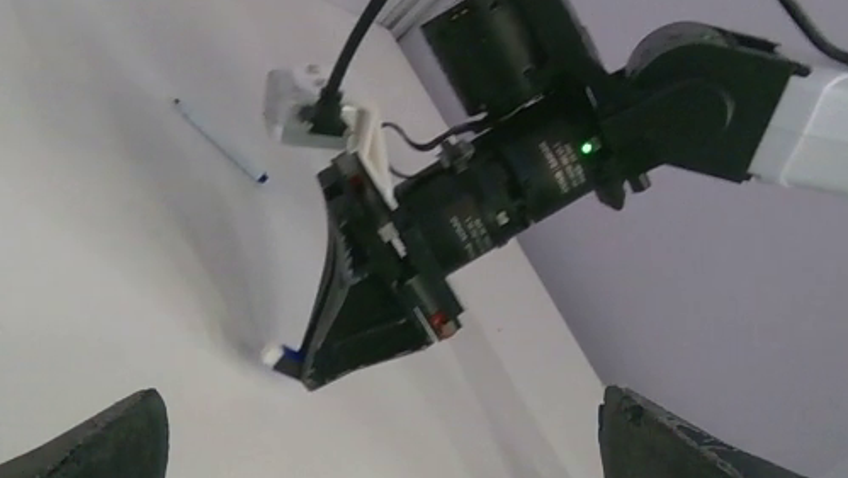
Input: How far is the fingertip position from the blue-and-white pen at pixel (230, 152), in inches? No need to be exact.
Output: approx 17 inches
